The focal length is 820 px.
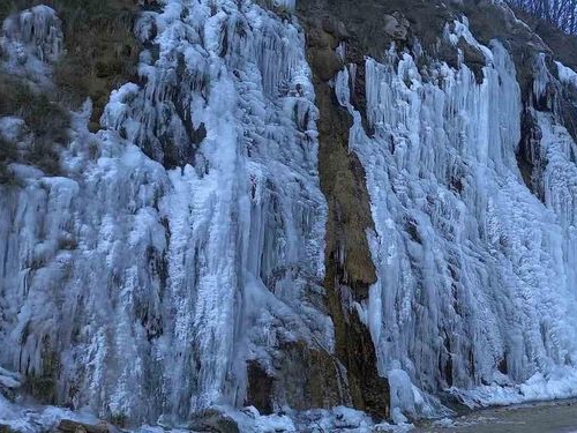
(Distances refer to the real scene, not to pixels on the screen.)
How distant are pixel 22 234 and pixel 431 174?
10332 mm

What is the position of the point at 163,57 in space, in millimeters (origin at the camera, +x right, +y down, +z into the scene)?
(-2139, -2722, 14024)

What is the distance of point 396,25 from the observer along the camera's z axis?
67.3 feet

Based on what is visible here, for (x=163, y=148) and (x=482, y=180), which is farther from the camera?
(x=482, y=180)

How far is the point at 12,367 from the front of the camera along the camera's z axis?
33.3 ft

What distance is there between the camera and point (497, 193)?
66.0 feet

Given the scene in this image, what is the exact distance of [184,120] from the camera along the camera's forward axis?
13.7 meters

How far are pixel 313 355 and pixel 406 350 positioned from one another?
2882mm

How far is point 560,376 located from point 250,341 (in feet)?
29.7

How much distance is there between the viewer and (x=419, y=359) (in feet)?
51.0

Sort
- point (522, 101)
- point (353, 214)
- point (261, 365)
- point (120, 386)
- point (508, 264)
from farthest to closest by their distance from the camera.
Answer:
1. point (522, 101)
2. point (508, 264)
3. point (353, 214)
4. point (261, 365)
5. point (120, 386)

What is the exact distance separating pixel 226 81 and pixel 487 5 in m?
14.6

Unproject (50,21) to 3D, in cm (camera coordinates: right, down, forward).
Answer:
(-389, -319, 1345)

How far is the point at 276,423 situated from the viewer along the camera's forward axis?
11.9m

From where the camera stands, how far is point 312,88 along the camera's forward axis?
1671cm

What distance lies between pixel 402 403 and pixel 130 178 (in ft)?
19.8

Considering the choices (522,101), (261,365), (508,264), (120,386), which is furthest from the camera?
(522,101)

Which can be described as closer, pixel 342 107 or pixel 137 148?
pixel 137 148

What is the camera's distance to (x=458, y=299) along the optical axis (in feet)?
55.7

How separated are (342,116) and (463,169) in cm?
400

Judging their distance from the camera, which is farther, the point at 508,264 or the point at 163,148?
the point at 508,264

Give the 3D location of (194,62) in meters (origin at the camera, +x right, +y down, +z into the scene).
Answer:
(-1.64, -2.67, 14.26)

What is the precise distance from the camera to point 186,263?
12053 millimetres
